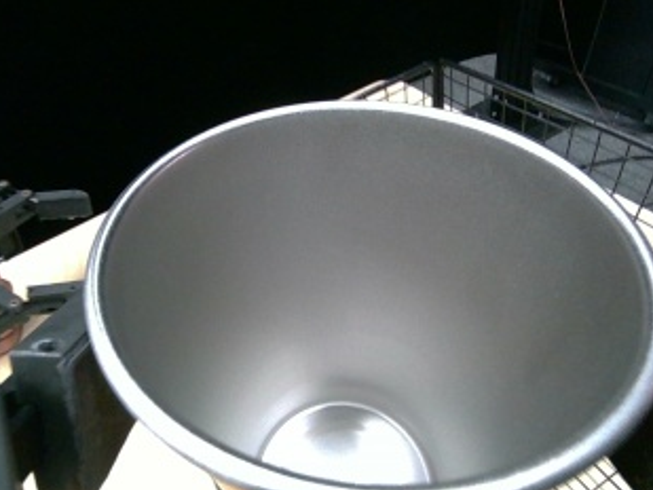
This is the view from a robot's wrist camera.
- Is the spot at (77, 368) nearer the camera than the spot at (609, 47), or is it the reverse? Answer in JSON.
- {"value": "spot at (77, 368)"}
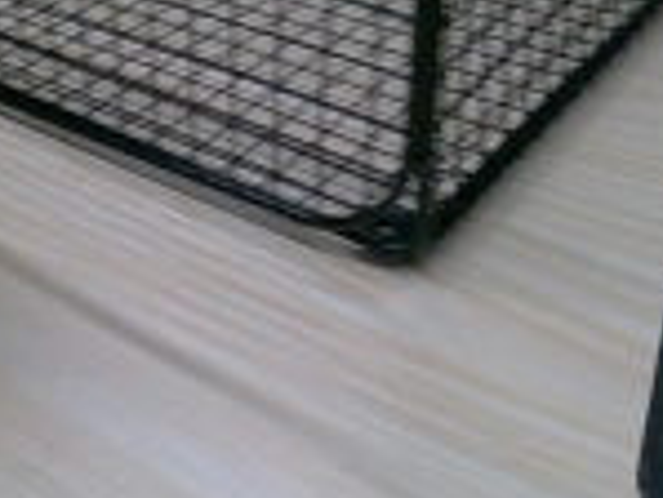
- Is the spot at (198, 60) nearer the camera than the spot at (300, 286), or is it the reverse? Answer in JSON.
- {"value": "spot at (300, 286)"}
